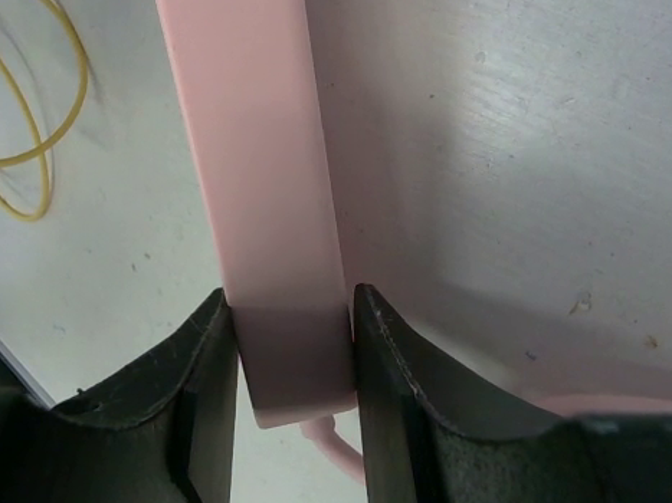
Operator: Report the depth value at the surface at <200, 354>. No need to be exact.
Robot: 0.09 metres
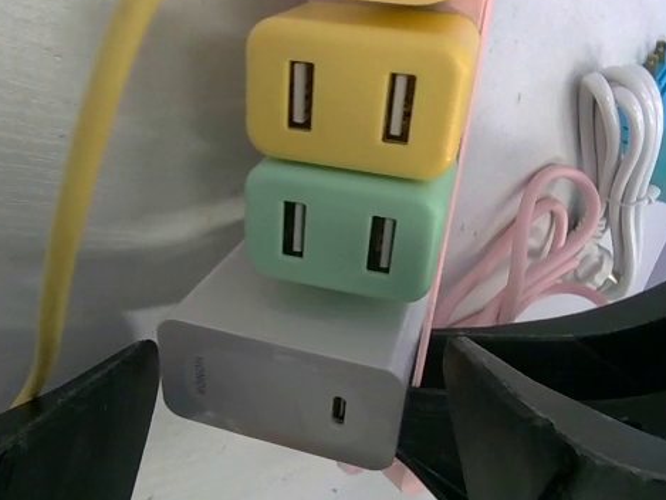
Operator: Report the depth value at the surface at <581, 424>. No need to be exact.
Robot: 0.09 metres
